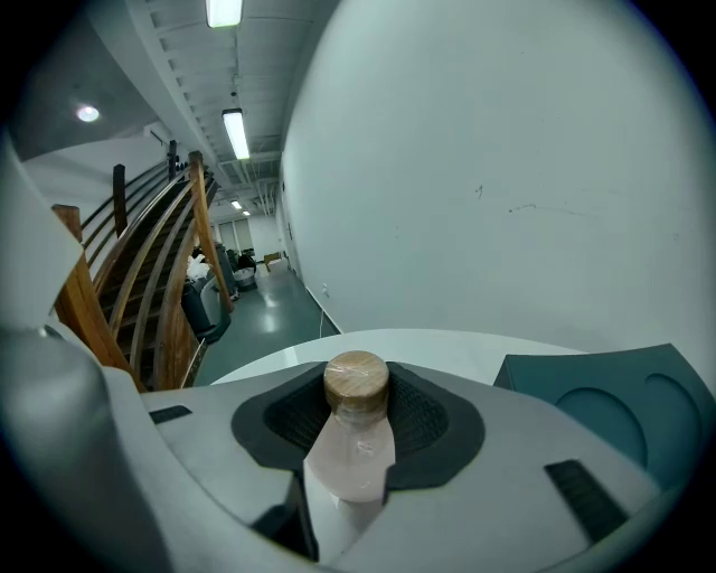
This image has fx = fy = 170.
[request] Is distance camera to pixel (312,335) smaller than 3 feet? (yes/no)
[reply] No.
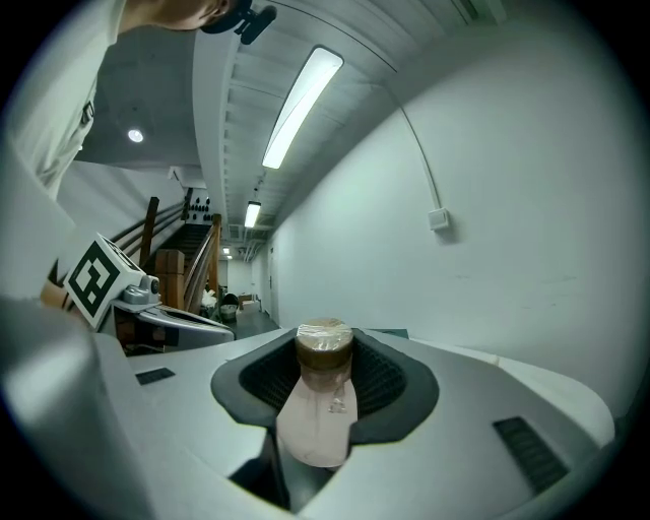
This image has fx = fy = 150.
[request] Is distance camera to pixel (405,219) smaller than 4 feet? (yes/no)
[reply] Yes.
